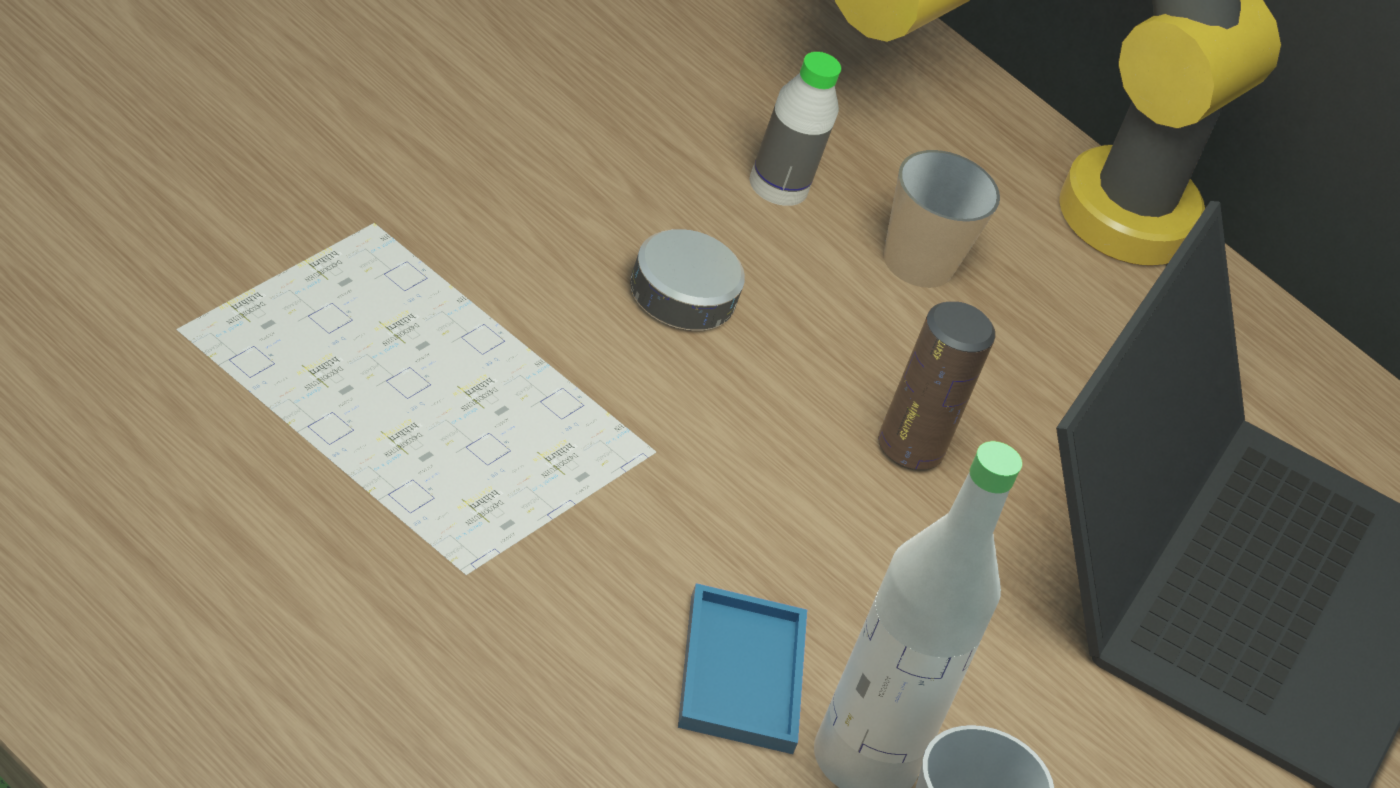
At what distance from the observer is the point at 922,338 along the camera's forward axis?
2719 mm

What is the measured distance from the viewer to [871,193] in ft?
9.893

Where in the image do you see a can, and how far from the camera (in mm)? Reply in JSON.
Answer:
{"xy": [936, 385], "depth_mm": 2725}

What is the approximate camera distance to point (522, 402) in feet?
8.957

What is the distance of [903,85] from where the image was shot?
3.132 metres

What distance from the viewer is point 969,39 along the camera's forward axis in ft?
10.992

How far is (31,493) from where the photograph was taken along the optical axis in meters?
2.538

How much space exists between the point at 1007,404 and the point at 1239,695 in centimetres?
32.0

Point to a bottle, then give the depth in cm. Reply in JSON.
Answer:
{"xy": [797, 132], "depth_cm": 292.3}

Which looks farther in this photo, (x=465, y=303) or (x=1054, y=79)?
(x=1054, y=79)

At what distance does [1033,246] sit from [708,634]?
57.3cm

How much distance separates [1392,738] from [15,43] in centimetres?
117.9

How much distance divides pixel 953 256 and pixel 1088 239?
0.541 feet

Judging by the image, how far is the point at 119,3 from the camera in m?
2.940

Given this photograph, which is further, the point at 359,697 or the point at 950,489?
the point at 950,489

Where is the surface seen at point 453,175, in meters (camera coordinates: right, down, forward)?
(-0.194, -0.172, 2.895)

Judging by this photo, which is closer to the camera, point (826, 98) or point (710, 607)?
point (710, 607)

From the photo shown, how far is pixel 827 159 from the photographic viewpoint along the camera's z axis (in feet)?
9.949

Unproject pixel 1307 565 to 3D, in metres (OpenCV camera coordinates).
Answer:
(0.463, 0.131, 2.809)
